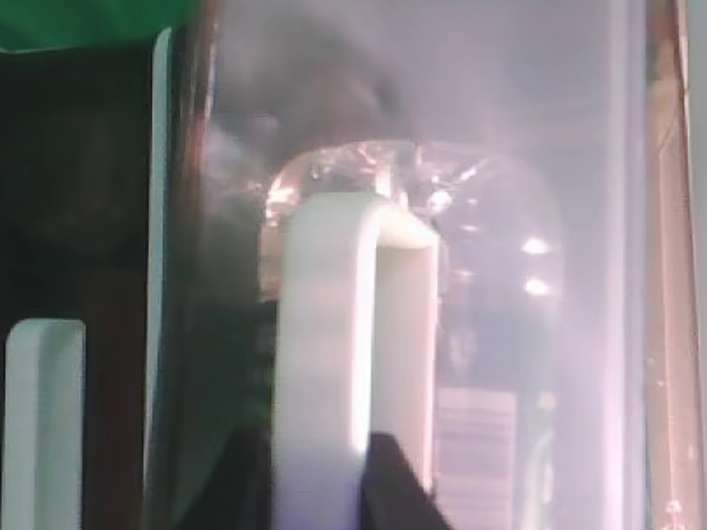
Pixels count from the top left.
camera-to-pixel (156, 125) distance: 0.31 m
pixel (6, 35)-pixel (692, 452) closer to camera: pixel (692, 452)
pixel (676, 182) camera range: 0.27 m
pixel (88, 312) ↔ pixel (156, 125) distance: 0.07 m
